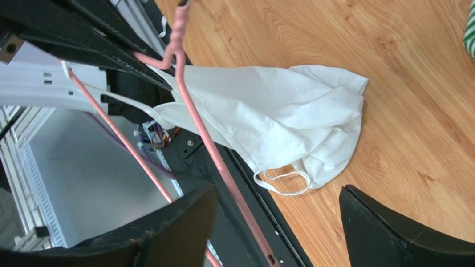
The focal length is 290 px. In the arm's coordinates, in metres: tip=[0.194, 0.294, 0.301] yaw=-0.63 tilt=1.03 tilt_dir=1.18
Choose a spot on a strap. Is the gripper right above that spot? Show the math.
Strap: at (261, 184)
Where the gripper would land: (352, 186)
Gap right in the image ≈ -0.145 m
Gap up in the image ≈ 0.006 m
Image right, in the arm's axes = (cos(yaw), sin(yaw)) = (cos(-0.63), sin(-0.63)) = (0.808, -0.589)
Image up, in the arm's axes = (-sin(yaw), cos(yaw)) = (0.589, 0.808)
Move = gap right * image right + gap up * image up = -0.145 * (0.808, -0.589) + 0.006 * (0.589, 0.808) = (-0.114, 0.090) m
Target = tip + move = (0.194, 0.294) + (-0.114, 0.090) = (0.080, 0.384) m
Length of the move = sqrt((-0.114)^2 + 0.090^2) = 0.145 m
Lined up (within 0.02 m)? 0.145 >= 0.02, so no
